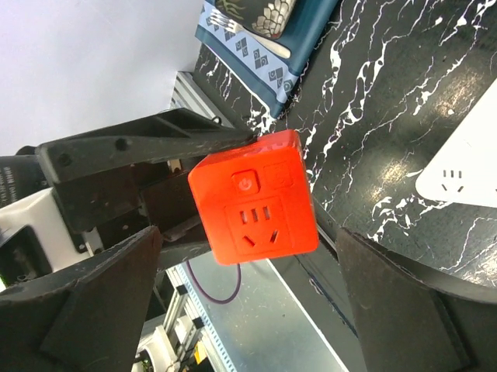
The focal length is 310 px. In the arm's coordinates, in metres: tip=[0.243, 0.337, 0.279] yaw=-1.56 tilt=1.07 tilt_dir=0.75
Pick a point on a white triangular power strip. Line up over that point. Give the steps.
White triangular power strip: pixel (460, 174)
Where the gripper would land: (275, 222)
Error right in the image: about 0.021 m
Error up in the image: about 0.011 m
Image right, in the arm's axes = (cos(yaw), sin(yaw)) = (cos(-1.56), sin(-1.56)) = (0.011, -1.000)
Image up, in the arm's axes = (-sin(yaw), cos(yaw)) = (1.000, 0.011)
Move = error right * image right + error up * image up = 0.021 * (0.011, -1.000) + 0.011 * (1.000, 0.011) = (0.011, -0.021) m
Goal = tip + move = (0.243, 0.337) + (0.011, -0.021) = (0.254, 0.316) m
Length of the move = sqrt(0.011^2 + (-0.021)^2) = 0.024 m
Lined up before moving (within 0.02 m)? 0.024 >= 0.02, so no
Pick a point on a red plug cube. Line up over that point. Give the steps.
Red plug cube: pixel (251, 191)
Where the gripper would land: (275, 222)
Error right in the image: about -0.007 m
Error up in the image: about 0.017 m
Image right, in the arm's axes = (cos(yaw), sin(yaw)) = (cos(-1.56), sin(-1.56)) = (0.011, -1.000)
Image up, in the arm's axes = (-sin(yaw), cos(yaw)) = (1.000, 0.011)
Move = error right * image right + error up * image up = -0.007 * (0.011, -1.000) + 0.017 * (1.000, 0.011) = (0.017, 0.007) m
Goal = tip + move = (0.243, 0.337) + (0.017, 0.007) = (0.260, 0.344) m
Length of the move = sqrt(0.017^2 + 0.007^2) = 0.018 m
Lined up before moving (within 0.02 m)? 0.018 < 0.02, so yes
